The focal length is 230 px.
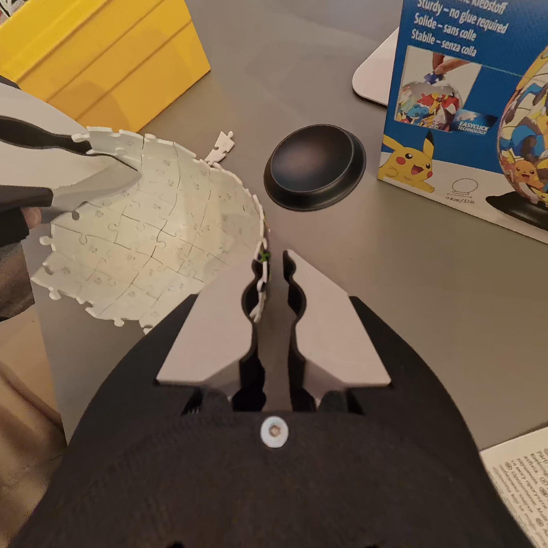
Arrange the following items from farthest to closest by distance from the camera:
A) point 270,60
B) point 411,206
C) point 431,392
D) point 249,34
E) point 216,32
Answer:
point 216,32 > point 249,34 > point 270,60 > point 411,206 > point 431,392

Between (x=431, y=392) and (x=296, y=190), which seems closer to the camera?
(x=431, y=392)

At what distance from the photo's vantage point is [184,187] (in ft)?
0.553

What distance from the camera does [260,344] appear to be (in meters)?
0.174

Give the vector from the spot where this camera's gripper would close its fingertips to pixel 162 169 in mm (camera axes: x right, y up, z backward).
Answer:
(-77, 56, -4)

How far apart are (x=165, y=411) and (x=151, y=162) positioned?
0.152m

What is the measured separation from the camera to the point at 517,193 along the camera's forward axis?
0.125 m

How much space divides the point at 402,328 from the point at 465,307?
0.127 feet

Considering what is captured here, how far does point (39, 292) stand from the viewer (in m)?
0.268

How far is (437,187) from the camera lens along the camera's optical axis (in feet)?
0.509

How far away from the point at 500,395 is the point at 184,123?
0.386 metres

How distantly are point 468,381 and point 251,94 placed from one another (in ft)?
1.096

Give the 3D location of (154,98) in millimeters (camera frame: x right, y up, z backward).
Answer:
(-155, 226, -297)

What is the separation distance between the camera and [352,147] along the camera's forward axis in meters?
0.189

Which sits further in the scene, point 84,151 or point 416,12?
point 84,151

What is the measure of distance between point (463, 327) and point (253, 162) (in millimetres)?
221

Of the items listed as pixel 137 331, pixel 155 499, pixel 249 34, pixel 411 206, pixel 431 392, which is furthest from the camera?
pixel 249 34

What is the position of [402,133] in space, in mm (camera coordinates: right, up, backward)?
(78, 85, -140)

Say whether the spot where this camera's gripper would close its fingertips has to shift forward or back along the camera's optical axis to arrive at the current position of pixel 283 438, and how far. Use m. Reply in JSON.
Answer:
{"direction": "back", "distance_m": 0.102}

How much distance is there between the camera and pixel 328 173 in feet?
0.618

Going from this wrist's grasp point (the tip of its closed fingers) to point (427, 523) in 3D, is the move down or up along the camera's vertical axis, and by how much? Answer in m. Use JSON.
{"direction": "down", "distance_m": 0.057}

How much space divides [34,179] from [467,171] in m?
0.229

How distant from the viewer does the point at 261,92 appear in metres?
0.264

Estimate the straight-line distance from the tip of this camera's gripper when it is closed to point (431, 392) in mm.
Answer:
110

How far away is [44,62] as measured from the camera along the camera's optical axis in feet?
0.729

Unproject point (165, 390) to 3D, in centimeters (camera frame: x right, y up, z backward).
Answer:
(-2.9, -3.1, -6.1)

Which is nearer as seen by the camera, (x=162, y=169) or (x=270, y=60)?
(x=162, y=169)
